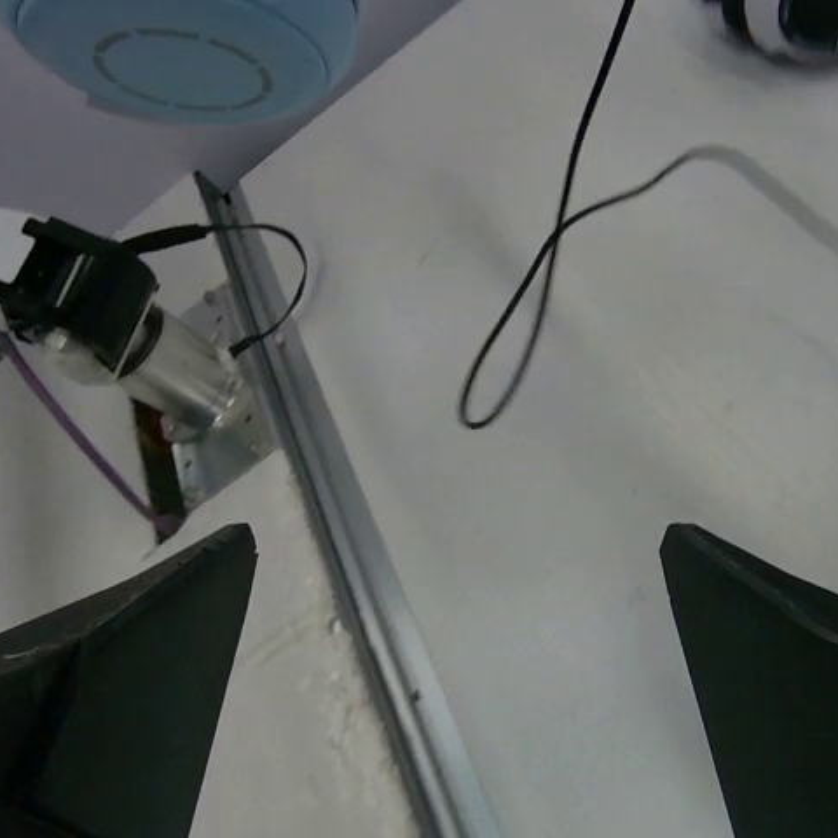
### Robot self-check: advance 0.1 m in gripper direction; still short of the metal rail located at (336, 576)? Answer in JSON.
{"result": true}

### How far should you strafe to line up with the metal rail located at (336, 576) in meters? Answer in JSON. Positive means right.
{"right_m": -0.076}

